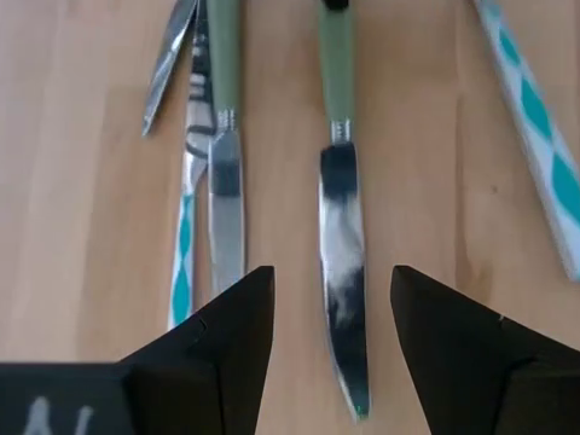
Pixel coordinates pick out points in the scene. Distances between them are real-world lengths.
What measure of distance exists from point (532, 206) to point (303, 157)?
0.099 metres

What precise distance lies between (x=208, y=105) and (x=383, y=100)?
0.089m

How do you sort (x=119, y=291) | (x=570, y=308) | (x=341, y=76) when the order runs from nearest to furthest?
(x=570, y=308), (x=341, y=76), (x=119, y=291)

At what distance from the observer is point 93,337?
0.204 meters

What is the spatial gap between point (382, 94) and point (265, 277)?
4.76 inches

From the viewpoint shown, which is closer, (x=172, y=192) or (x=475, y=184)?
(x=475, y=184)

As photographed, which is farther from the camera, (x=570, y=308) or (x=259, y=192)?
(x=259, y=192)

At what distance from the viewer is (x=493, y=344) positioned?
0.063 metres

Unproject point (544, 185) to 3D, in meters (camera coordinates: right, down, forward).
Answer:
(0.098, -0.012, 0.148)

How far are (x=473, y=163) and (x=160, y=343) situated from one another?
0.481 ft

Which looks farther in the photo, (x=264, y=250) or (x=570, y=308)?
(x=264, y=250)

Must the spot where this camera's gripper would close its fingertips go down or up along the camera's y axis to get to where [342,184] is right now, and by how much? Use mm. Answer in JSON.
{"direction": "up", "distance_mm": 35}

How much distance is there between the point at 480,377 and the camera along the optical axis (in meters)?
0.064

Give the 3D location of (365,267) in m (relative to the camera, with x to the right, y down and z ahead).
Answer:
(0.033, 0.022, 0.169)

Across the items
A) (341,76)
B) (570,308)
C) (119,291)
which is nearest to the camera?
(570,308)

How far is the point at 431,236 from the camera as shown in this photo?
163 millimetres

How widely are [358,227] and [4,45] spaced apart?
26.6 centimetres

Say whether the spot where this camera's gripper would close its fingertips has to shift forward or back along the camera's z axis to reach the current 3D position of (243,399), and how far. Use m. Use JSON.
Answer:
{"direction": "back", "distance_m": 0.037}

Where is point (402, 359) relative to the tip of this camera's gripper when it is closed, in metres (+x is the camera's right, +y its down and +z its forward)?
(0.034, 0.038, 0.049)

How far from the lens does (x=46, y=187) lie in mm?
231

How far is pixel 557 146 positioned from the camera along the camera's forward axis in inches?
5.76

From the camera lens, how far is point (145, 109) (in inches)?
8.54

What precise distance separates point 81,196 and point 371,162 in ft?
0.528

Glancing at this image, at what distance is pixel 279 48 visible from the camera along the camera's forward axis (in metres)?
0.201

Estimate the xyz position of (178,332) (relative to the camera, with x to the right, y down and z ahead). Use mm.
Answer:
(-19, 20, 68)

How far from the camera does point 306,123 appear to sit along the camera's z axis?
0.621ft

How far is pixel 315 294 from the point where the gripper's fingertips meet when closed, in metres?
0.066
